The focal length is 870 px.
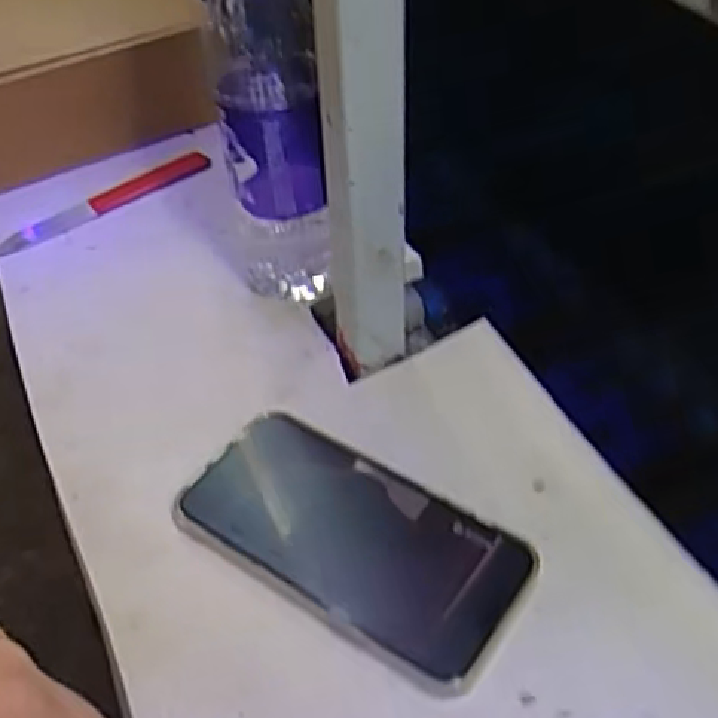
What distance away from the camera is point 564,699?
0.36 meters

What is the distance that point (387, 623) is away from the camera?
376mm

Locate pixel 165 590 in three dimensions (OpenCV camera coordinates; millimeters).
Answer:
(-88, 106, 403)

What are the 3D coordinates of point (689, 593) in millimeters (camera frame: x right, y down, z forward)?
(145, 103, 391)

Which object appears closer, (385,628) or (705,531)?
(385,628)

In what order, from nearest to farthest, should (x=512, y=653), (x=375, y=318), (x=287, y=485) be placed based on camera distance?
(x=512, y=653) < (x=287, y=485) < (x=375, y=318)

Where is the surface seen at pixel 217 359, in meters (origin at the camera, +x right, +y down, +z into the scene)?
(-0.082, 0.000, 0.504)

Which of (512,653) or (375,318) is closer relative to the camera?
(512,653)

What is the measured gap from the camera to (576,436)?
45.3 cm

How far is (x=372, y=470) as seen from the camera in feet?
1.43

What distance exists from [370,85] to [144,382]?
22.1cm

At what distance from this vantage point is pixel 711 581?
15.59 inches

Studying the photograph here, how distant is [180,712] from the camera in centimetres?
36.2

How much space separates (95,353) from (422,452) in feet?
0.69

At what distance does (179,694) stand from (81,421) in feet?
0.56

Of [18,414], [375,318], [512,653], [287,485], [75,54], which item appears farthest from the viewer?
[18,414]

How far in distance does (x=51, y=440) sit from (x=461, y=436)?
0.22 metres

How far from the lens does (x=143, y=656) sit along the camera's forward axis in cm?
38.3

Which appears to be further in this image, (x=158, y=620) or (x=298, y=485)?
(x=298, y=485)

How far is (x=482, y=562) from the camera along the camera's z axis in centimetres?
39.7

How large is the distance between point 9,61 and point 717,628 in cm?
57.3

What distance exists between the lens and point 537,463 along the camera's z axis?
0.44 m

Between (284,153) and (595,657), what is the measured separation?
0.29 metres
